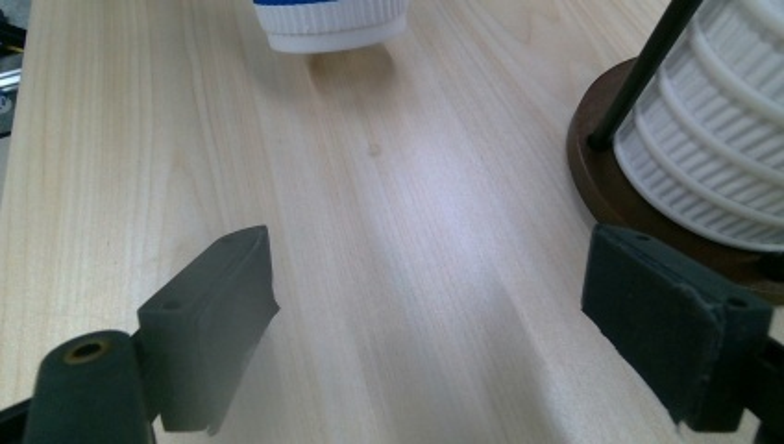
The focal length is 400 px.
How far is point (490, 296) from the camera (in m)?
0.14
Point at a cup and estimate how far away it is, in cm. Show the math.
Position in the image: (311, 26)
Endpoints: (263, 26), (405, 26)
Apparent span = 405 - 263 = 142 px
Real span ≈ 5.2 cm
Distance = focal length * real span / apparent span = 400 * 5.2 / 142 = 14.6 cm
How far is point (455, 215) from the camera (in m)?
0.15
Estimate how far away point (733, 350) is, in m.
0.06
